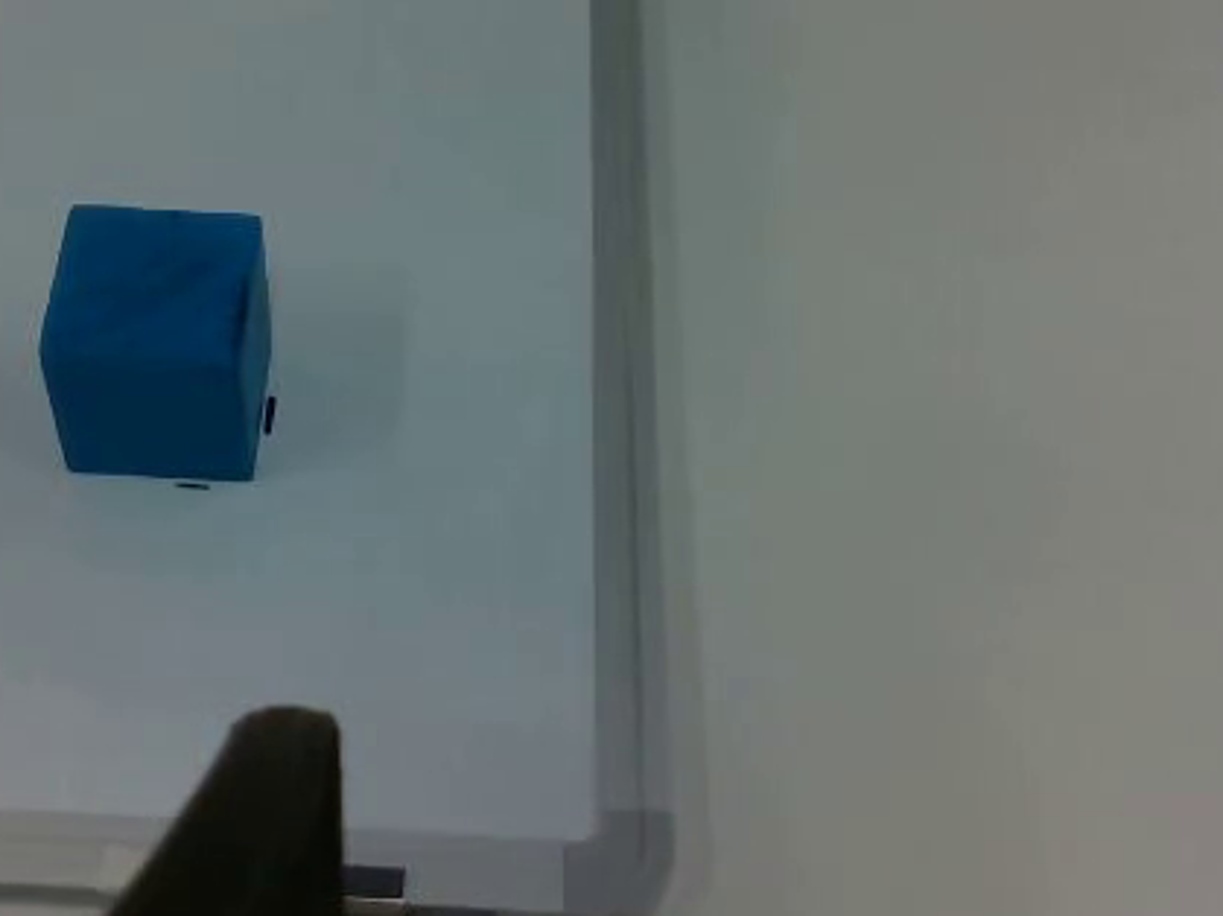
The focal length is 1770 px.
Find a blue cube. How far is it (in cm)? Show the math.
Pixel: (159, 339)
Edges: (151, 478), (164, 212)
Size in the image = √((164 − 151)² + (478 − 212)²) = 266 px
Real size ≈ 6.9 cm
Depth = focal length × real size / size in the image = 1770 × 6.9 / 266 = 45.9 cm
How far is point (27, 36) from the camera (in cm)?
57.6
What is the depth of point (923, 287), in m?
0.51
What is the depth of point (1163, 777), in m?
0.41
